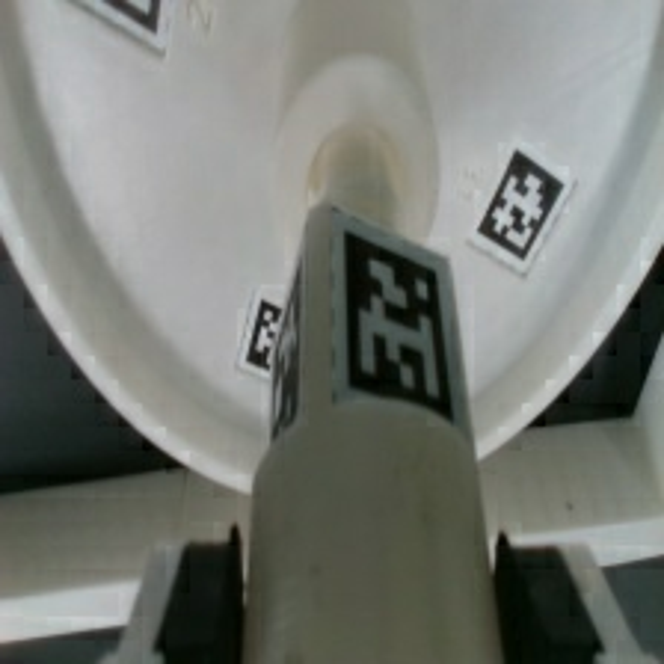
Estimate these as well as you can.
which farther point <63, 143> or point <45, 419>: point <45, 419>
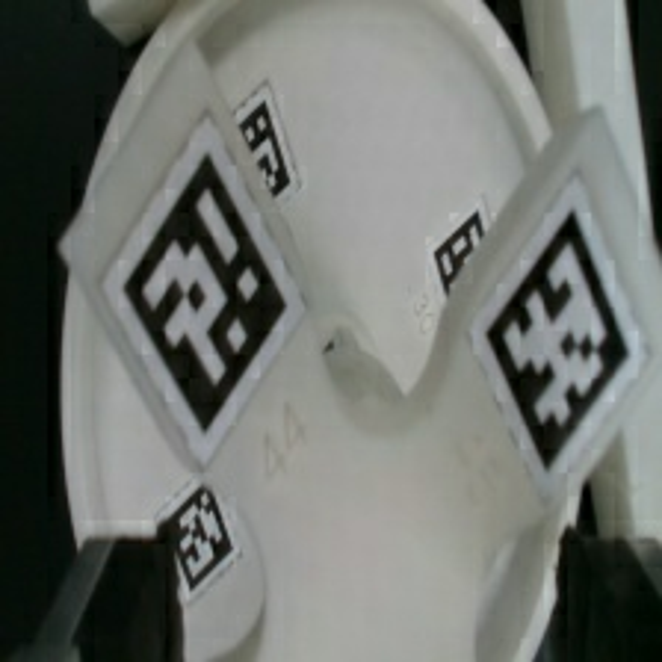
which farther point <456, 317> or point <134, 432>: point <134, 432>
